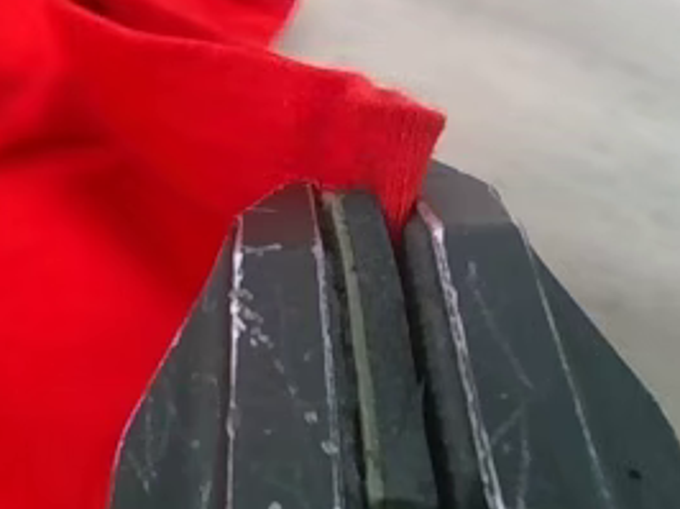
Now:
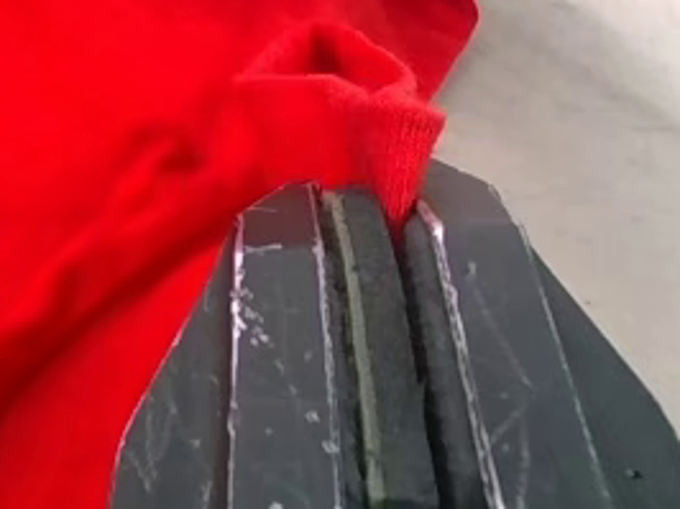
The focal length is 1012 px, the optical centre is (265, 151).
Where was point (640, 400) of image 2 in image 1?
on the gripper
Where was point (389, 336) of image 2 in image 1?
on the gripper
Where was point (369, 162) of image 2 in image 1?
on the gripper
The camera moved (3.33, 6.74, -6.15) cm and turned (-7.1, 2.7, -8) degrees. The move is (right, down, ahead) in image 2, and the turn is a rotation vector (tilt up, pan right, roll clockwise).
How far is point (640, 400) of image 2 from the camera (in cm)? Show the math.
Match in image 1: it moves with the camera, so can't triangulate
Depth by eye: about 6.3 cm
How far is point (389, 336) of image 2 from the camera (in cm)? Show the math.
Match in image 1: it moves with the camera, so can't triangulate
Depth by eye: about 6.8 cm
